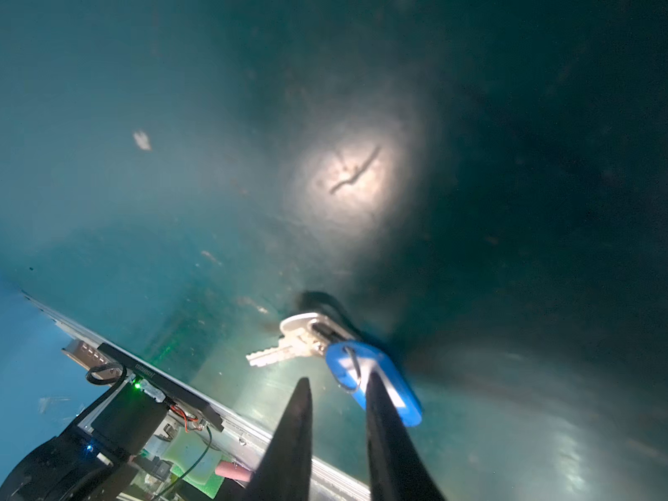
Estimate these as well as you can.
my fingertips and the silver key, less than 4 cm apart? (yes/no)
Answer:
Yes
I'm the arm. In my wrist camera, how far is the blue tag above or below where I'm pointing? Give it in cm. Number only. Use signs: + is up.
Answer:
+1.8
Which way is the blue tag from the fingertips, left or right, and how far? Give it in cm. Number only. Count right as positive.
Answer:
+0.3
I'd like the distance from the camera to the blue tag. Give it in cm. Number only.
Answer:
8.6
